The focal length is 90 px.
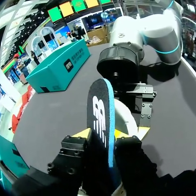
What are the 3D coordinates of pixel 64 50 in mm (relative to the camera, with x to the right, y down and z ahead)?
(-274, -375, 585)

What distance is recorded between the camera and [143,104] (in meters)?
0.14

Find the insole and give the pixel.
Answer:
(100, 116)

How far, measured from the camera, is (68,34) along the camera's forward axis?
13.632ft

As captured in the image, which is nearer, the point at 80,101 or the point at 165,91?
the point at 165,91

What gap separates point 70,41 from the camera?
14.437ft

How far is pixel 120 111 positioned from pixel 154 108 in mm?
149

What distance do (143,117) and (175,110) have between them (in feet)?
0.45

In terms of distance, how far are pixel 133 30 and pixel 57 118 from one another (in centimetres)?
37.1

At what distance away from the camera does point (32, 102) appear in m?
0.45

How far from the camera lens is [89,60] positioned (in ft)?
1.71

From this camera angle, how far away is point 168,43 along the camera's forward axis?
134mm

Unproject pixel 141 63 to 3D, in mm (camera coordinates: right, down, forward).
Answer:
(196, -162, 341)

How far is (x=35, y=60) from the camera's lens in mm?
3890

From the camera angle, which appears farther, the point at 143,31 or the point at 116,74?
the point at 143,31

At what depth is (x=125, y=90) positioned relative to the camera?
154 mm

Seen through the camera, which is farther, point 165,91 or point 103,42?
point 103,42

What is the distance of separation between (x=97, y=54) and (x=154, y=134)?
57.6 cm
